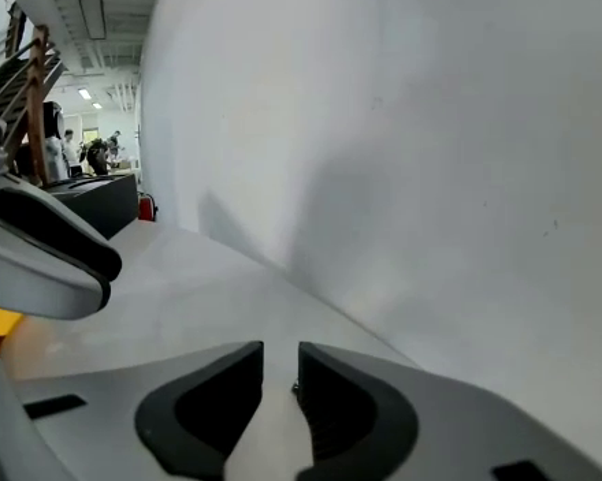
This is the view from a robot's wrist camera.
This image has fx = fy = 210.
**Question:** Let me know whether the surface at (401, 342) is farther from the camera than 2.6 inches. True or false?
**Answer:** true

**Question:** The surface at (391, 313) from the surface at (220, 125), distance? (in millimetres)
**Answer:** about 358 millimetres

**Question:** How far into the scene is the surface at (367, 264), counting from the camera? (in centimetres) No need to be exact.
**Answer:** about 16 centimetres

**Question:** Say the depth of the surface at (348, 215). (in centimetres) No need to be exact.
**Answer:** about 16 centimetres

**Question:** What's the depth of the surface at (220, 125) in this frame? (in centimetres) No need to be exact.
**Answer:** about 30 centimetres

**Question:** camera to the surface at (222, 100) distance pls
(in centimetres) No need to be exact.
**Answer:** about 28 centimetres

